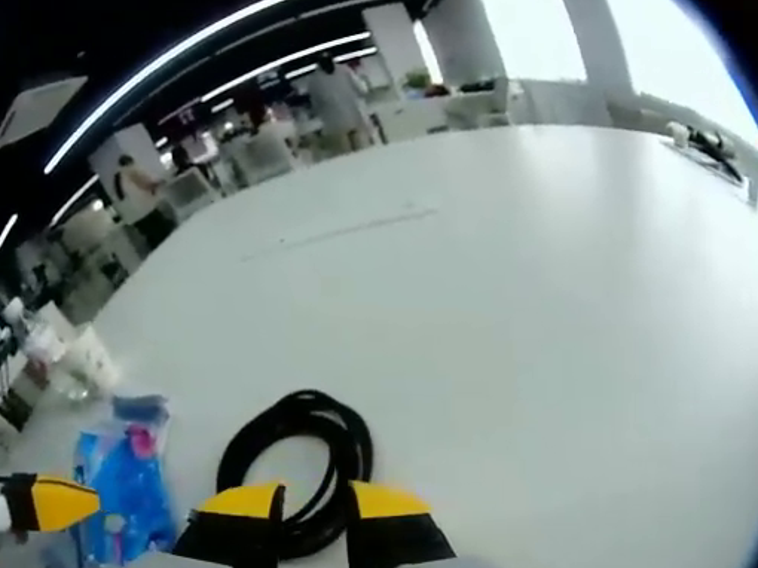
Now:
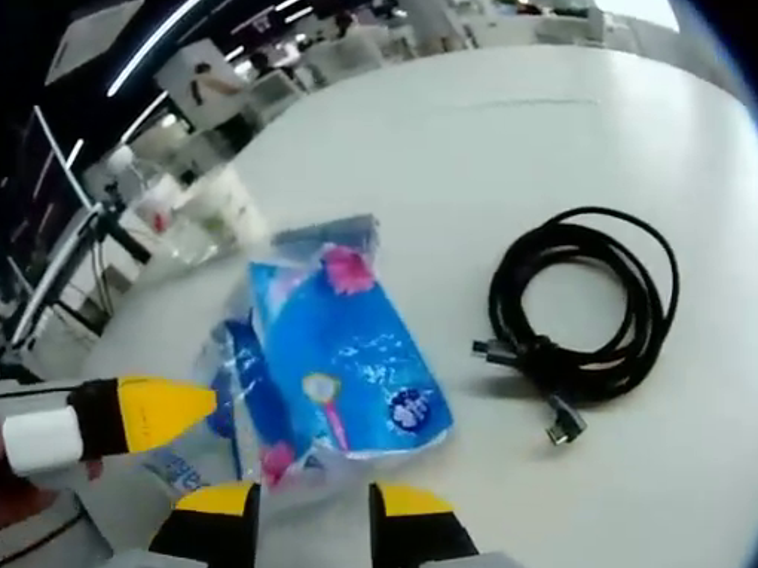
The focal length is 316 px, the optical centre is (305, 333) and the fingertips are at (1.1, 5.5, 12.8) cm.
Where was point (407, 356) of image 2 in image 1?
[163, 508]
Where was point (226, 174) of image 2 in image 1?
[88, 332]
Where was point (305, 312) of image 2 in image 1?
[114, 469]
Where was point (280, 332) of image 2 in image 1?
[98, 481]
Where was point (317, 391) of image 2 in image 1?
[112, 526]
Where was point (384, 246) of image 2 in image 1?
[175, 415]
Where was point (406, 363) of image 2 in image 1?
[161, 513]
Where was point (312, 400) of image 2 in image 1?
[109, 532]
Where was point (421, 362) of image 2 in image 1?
[169, 514]
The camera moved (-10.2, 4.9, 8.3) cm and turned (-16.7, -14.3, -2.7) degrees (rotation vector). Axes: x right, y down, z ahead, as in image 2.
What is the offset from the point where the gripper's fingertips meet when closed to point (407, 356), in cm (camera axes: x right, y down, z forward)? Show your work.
In image 1: (163, 508)
Lens distortion: too large to triangulate
Depth by eye ≈ 14.2 cm
Right of the camera ≈ 4.8 cm
Down from the camera ≈ 1.1 cm
Offset = (right, down, depth) − fingertips = (4.8, 1.1, 14.2) − (1.1, 5.5, 12.8) = (3.7, -4.4, 1.4) cm
Is that point where the fingertips would close? no
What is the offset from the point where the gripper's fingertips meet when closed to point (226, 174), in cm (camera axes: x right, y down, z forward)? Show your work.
In image 1: (88, 332)
Lens distortion: too large to triangulate
Depth by eye ≈ 27.2 cm
Right of the camera ≈ -7.7 cm
Down from the camera ≈ -15.4 cm
Offset = (right, down, depth) − fingertips = (-7.7, -15.4, 27.2) − (1.1, 5.5, 12.8) = (-8.8, -20.9, 14.4) cm
Is that point where the fingertips would close? no
